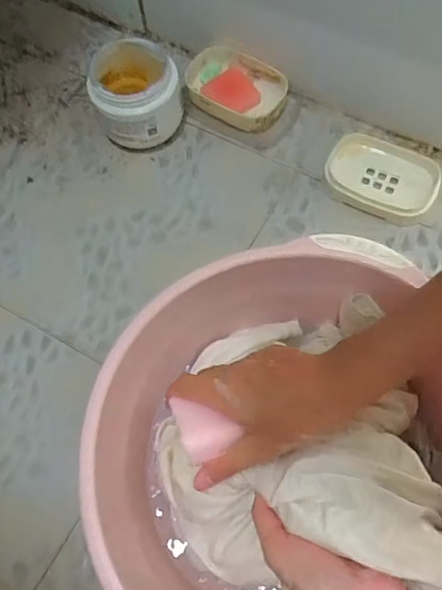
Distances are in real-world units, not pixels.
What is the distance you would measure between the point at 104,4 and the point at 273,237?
0.402 m

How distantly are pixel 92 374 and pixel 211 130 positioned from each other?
0.321 metres

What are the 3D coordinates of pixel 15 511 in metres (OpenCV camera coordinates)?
(-0.188, 0.197, 0.462)

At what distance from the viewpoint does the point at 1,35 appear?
0.704m

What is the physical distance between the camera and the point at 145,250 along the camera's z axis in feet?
1.837

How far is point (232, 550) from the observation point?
37.5cm

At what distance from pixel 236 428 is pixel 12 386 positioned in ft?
0.870

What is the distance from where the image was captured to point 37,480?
470 mm

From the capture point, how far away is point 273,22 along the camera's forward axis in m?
0.596

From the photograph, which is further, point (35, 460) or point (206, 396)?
point (35, 460)

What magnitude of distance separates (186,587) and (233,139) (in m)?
0.472

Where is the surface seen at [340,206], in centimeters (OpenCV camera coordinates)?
(13.3, -9.8, 57.2)

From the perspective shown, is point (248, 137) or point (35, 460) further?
point (248, 137)

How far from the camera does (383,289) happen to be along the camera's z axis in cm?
40.5

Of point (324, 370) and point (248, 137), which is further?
point (248, 137)

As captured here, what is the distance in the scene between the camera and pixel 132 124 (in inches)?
22.12

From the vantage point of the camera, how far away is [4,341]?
0.524m

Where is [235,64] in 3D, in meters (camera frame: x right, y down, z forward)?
(0.018, -0.280, 0.630)

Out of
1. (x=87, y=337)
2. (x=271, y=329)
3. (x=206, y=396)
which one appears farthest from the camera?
(x=87, y=337)

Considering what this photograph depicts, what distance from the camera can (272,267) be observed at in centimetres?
41.1

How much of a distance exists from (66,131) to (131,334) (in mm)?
364

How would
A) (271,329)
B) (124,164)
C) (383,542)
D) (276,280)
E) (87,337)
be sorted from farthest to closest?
(124,164) → (87,337) → (271,329) → (276,280) → (383,542)

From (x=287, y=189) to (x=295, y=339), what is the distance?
198 millimetres
